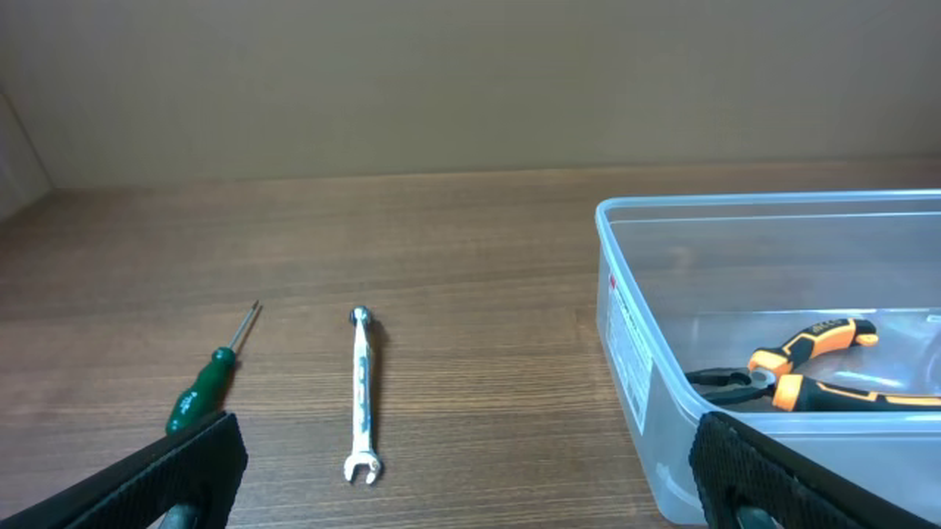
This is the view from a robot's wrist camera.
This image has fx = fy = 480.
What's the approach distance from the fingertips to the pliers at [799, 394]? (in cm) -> Approx. 14.7 cm.
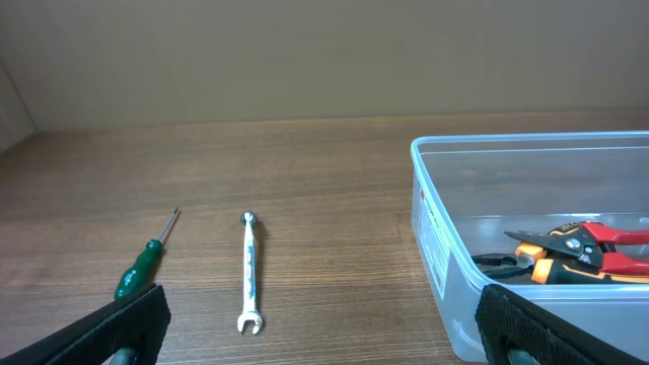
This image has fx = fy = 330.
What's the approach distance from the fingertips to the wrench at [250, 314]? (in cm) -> Approx. 12.4 cm.
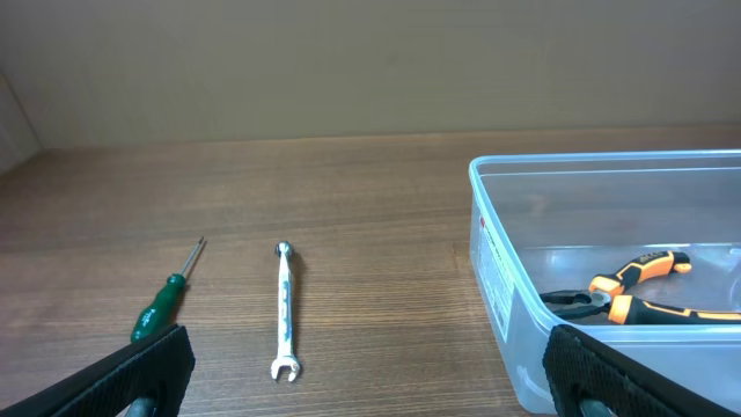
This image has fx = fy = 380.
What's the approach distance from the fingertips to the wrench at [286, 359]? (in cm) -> Approx. 12.4 cm.
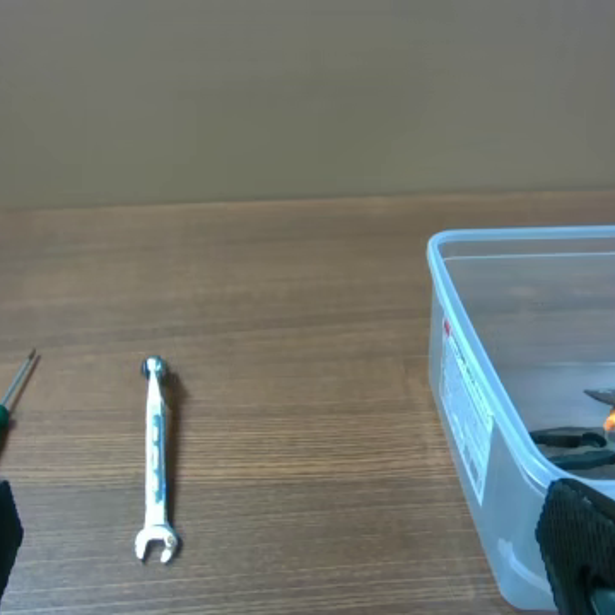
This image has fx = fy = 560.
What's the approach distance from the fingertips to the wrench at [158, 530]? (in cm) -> Approx. 12.4 cm.
